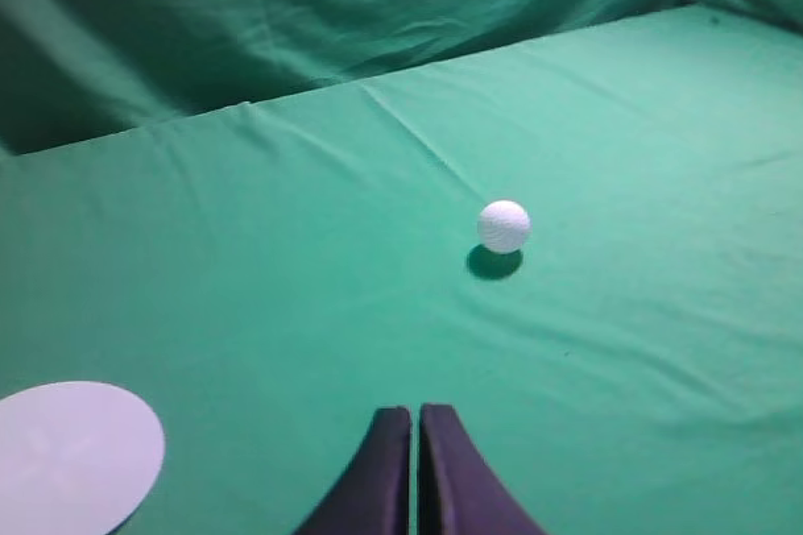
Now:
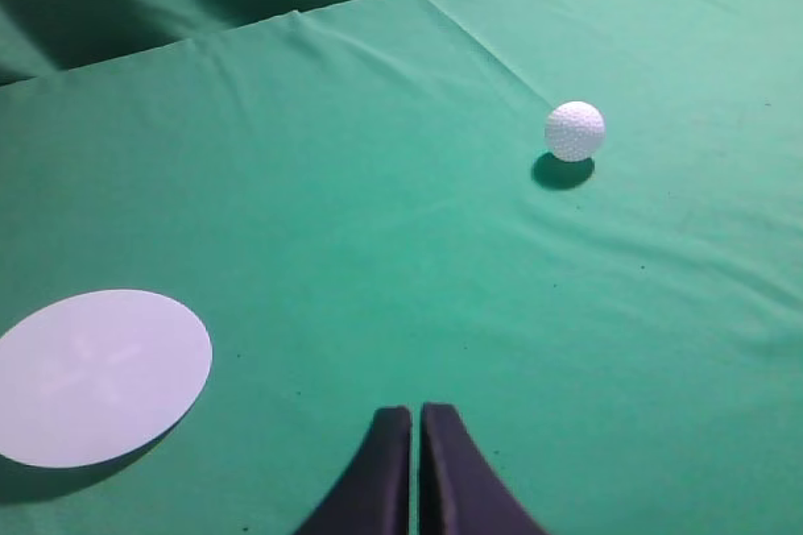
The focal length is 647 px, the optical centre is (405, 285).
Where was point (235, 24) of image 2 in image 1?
[188, 113]
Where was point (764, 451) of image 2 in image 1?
[674, 526]
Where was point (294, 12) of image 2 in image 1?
[245, 103]
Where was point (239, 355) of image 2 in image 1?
[192, 445]
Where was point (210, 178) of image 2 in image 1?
[164, 267]
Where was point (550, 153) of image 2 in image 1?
[483, 245]
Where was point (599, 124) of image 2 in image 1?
[525, 221]
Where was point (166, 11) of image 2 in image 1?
[121, 101]
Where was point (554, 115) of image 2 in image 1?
[485, 212]
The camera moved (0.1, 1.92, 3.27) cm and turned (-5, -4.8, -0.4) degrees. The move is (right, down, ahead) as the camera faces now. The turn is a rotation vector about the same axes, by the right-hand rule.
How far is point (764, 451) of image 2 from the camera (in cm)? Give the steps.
Same point in image 1: (674, 526)
Lens distortion: small
With the camera's turn undone = (674, 526) rotated by (5, 4.8, 0.4) degrees = (730, 474)
Parallax in x = 730 - 764 = -34 px
Pixels from centre = 730 - 405 = 325 px
Depth = (focal length × move right - pixels from centre × move ahead) / parallax = (647 × 0.1 - 325 × 3.27) / (-34) = (64.7 - 1062.75) / (-34) = -998.05 / (-34) = 29.4 cm
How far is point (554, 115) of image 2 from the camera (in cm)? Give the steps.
Same point in image 1: (485, 212)
Lens distortion: small
With the camera's turn undone = (485, 212) rotated by (5, 4.8, 0.4) degrees = (543, 153)
Parallax in y = 153 - 115 = 38 px
Pixels from centre = 153 - 285 = -132 px
Depth = (focal length × move down - pixels from centre × move ahead) / parallax = (647 × 1.92 - (-132) × 3.27) / 38 = (1242.24 - (-431.64)) / 38 = 1673.88 / 38 = 44.0 cm
